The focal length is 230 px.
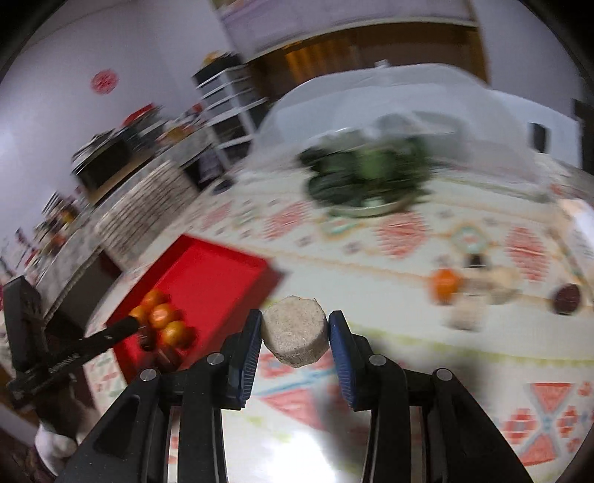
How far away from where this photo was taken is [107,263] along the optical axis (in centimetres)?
128.0

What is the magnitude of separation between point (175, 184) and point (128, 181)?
630 millimetres

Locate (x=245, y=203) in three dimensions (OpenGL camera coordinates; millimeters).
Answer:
(-101, 112, -462)

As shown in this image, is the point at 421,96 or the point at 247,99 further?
the point at 247,99

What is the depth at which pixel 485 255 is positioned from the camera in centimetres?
19.5

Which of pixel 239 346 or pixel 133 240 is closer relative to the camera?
pixel 239 346

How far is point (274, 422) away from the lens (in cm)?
15.9

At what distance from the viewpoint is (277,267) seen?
0.964 ft

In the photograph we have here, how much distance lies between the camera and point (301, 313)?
0.116 metres

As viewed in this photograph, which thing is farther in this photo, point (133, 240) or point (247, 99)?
point (247, 99)

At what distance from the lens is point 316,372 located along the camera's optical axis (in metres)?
0.184

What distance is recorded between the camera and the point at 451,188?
0.290m

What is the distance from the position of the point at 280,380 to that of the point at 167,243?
1.376 feet

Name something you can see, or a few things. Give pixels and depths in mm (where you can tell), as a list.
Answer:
- dark date [567, 297]
- tray [208, 275]: 326 mm

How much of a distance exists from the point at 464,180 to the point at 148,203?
87.2cm

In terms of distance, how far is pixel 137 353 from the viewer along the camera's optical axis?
0.842 feet

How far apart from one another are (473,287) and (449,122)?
1.115 feet

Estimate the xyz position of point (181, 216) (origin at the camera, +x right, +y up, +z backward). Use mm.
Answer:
(-296, 105, -547)
